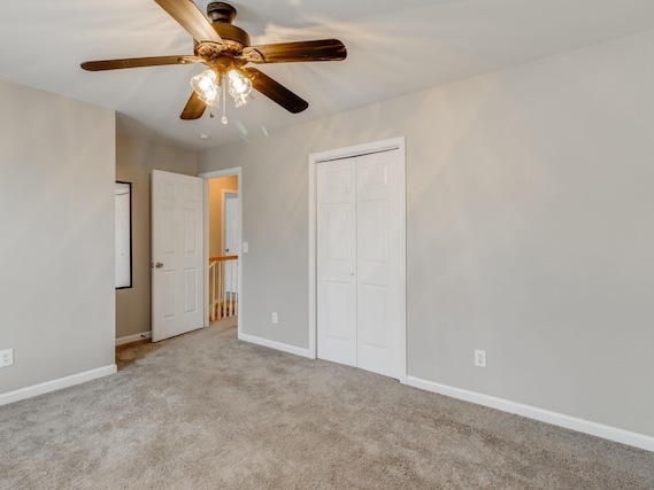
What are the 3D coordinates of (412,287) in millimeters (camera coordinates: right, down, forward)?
(711, 355, 2927)

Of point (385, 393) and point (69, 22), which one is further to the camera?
point (385, 393)

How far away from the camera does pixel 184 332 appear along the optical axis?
14.7 ft

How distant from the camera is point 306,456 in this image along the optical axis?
2.01 metres

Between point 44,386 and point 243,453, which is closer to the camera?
point 243,453

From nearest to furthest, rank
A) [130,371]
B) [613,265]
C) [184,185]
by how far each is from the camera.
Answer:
[613,265] → [130,371] → [184,185]

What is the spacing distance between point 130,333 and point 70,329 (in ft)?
3.84

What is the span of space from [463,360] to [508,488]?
1.01 meters

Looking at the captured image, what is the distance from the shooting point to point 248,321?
418 centimetres

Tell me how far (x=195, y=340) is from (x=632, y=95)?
448 centimetres

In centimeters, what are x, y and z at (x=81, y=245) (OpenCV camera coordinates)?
(-213, 0, 307)

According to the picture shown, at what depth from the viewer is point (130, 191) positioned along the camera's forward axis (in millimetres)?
4117

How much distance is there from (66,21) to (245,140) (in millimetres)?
2299

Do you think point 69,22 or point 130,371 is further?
point 130,371

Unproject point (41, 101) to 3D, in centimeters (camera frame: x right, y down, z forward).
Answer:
(-227, -114, 283)

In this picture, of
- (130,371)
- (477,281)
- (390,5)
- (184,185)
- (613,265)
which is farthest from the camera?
(184,185)

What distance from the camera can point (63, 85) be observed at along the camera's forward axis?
274cm

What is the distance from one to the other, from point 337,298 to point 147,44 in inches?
99.2

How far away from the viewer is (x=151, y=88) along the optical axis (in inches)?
108

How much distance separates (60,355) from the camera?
2948 mm

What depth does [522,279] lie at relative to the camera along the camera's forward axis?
2433 millimetres

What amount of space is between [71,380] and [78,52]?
254 centimetres

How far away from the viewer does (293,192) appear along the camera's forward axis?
375cm
